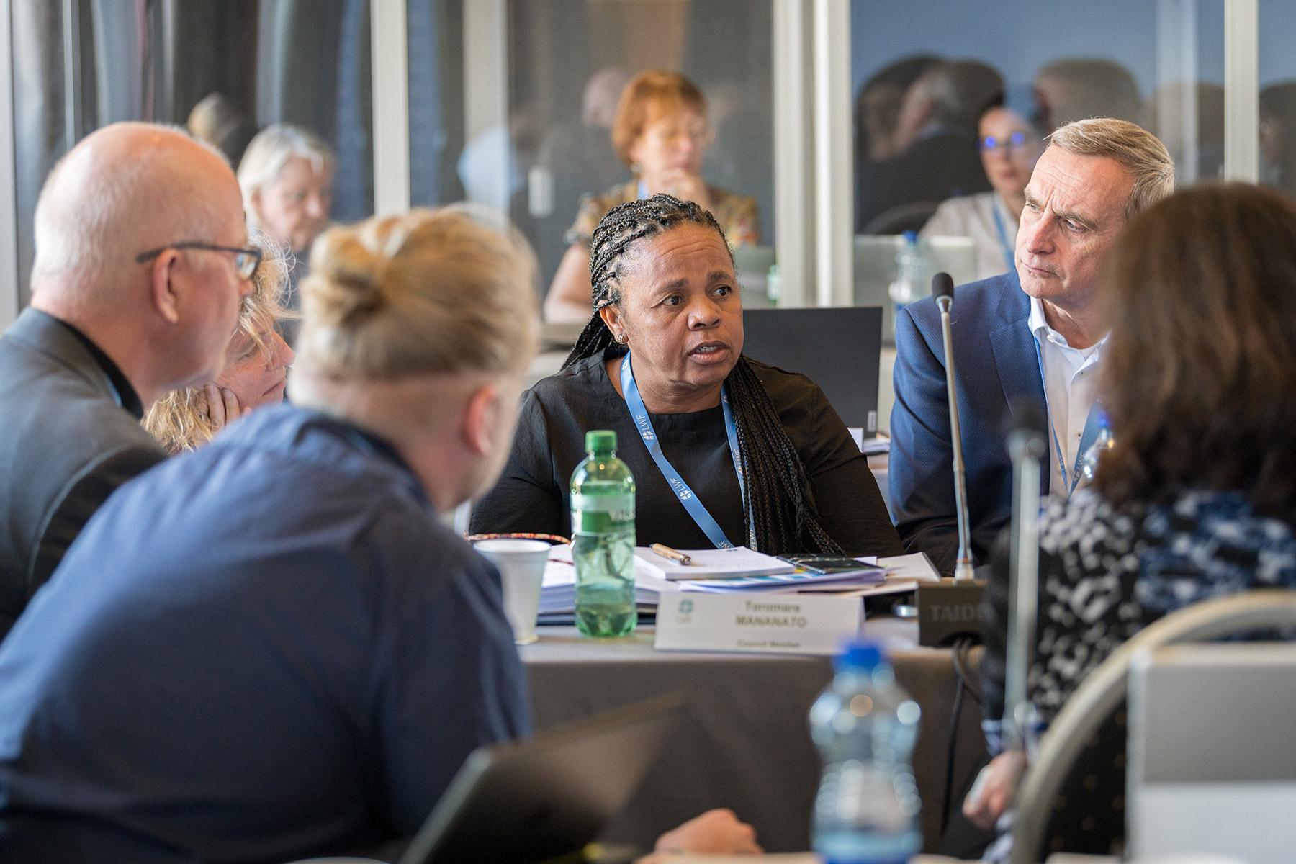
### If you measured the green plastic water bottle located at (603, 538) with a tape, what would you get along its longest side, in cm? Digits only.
22.8

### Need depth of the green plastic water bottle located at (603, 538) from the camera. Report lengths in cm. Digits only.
230.9

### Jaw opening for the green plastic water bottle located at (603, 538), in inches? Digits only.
2.7

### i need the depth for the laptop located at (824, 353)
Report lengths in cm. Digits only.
353.3

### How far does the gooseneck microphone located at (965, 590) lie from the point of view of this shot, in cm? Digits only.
220.6

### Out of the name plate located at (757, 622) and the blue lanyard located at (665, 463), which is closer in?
name plate

